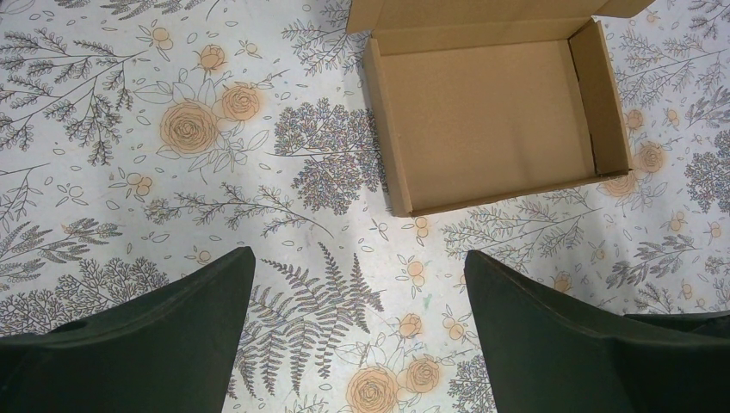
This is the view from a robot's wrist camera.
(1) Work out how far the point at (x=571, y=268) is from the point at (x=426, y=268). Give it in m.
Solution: 0.133 m
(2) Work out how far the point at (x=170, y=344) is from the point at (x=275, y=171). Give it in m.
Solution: 0.201 m
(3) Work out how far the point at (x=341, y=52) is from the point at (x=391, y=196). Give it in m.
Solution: 0.122 m
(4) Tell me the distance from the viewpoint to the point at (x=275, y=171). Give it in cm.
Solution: 27.5 cm
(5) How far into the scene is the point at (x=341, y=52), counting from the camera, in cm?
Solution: 29.3 cm
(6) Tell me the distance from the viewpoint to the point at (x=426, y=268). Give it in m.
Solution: 0.293 m
